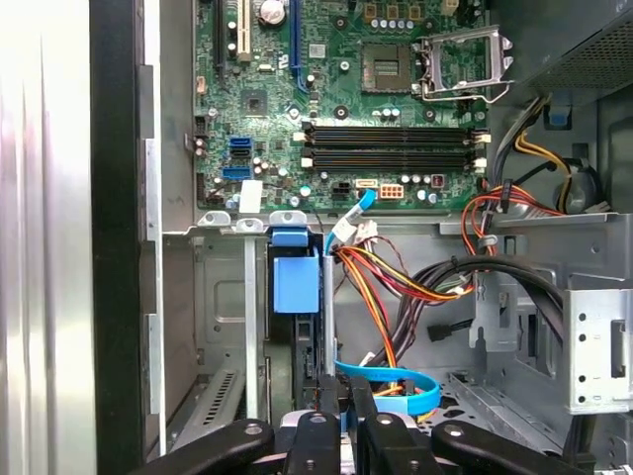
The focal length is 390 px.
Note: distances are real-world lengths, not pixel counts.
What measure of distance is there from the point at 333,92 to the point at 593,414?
0.914 ft

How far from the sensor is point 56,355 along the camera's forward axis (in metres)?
0.332

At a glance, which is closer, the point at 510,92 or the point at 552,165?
the point at 510,92

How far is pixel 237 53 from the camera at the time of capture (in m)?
0.310

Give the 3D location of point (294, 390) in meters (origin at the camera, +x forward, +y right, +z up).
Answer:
(0.188, -0.011, -0.071)

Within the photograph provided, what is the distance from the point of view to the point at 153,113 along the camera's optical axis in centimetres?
16.9

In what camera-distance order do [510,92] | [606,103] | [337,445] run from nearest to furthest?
1. [337,445]
2. [510,92]
3. [606,103]

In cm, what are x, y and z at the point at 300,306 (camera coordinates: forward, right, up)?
(18.3, -0.8, -3.0)

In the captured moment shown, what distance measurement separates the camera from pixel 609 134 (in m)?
0.333

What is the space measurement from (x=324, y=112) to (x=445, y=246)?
0.155 metres

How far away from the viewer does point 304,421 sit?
11.2cm

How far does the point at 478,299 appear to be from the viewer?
0.950 ft

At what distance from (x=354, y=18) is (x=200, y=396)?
32.4 centimetres

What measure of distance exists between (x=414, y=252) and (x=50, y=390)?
335 mm

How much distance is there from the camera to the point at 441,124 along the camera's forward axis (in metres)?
0.329

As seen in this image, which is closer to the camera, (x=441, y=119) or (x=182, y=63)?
(x=182, y=63)

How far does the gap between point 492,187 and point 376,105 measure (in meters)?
0.119

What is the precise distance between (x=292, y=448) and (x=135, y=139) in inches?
5.34

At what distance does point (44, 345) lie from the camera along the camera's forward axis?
331 mm

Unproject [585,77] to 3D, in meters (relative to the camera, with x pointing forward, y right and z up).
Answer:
(0.283, 0.197, 0.121)

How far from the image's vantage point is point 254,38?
31.9 centimetres

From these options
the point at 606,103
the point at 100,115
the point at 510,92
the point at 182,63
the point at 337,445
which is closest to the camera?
the point at 337,445

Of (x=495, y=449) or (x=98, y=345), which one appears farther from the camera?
(x=98, y=345)
